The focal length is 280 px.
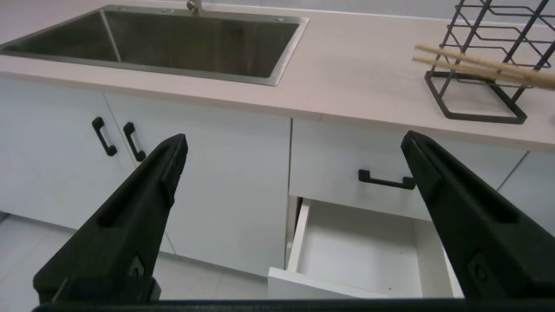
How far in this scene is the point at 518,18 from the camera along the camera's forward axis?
0.824m

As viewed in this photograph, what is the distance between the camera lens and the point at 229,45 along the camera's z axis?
879 mm

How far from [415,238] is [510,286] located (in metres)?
0.757

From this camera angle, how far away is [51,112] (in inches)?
25.22

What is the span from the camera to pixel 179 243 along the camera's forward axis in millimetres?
909

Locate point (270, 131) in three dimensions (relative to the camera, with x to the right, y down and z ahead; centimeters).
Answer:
(-0.8, -5.5, 52.7)

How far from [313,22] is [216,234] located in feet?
2.230

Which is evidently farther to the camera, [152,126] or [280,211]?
[280,211]

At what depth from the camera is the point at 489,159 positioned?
465 millimetres

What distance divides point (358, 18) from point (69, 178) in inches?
38.25

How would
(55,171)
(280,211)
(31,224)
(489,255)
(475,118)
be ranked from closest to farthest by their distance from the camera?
(489,255), (475,118), (280,211), (55,171), (31,224)

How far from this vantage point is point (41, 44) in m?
0.739

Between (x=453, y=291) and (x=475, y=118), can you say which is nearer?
(x=475, y=118)

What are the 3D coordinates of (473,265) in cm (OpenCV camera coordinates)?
(6.0, 3.2, 8.5)

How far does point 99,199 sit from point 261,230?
0.503 m

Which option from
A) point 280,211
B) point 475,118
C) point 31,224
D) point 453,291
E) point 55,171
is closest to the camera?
point 475,118

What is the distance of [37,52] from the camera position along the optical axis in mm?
724

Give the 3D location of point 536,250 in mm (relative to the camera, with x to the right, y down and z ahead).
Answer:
(66, 23, 72)

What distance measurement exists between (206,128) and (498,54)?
27.58 inches

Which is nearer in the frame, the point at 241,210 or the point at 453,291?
the point at 453,291

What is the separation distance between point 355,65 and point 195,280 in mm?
866

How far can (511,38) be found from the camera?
29.67 inches

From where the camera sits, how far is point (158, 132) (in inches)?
23.55
